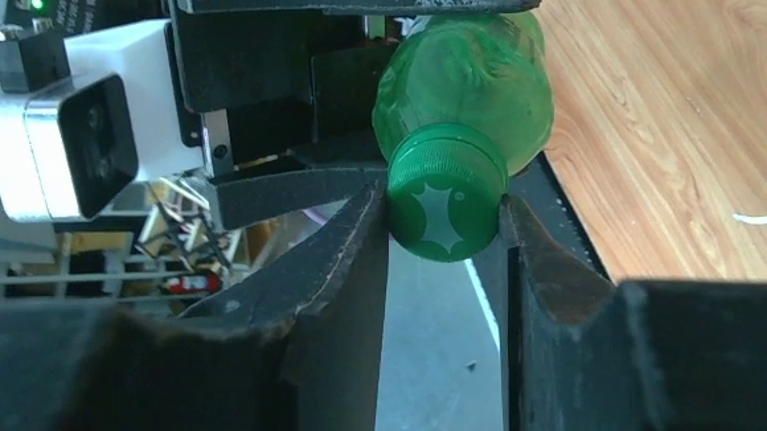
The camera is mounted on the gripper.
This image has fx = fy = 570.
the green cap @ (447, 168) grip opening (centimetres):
2.9
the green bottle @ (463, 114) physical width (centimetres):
5.5
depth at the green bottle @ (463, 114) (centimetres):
16.7
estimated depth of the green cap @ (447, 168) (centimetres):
13.6
